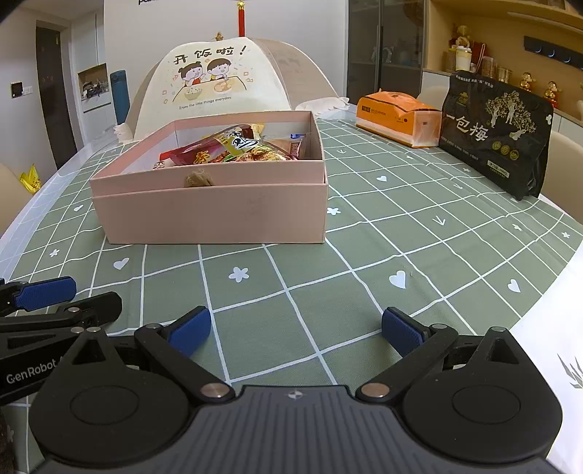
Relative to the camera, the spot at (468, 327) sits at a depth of 14.4 cm.
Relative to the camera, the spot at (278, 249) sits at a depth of 20.8 cm.
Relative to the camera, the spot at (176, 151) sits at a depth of 27.0 cm.
